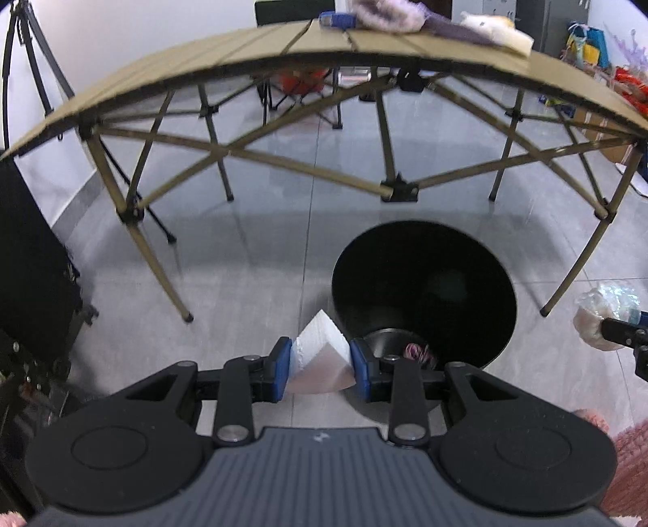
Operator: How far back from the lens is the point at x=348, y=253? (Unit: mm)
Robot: 363 millimeters.
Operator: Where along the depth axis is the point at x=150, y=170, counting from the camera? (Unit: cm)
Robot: 108.2 centimeters.
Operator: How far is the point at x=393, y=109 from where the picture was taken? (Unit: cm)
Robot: 130.0 centimeters.
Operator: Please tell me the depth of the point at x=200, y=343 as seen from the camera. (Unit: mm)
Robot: 585 millimeters.
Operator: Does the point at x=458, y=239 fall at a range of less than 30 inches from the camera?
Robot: Yes.
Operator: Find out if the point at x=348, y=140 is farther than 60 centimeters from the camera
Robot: Yes.
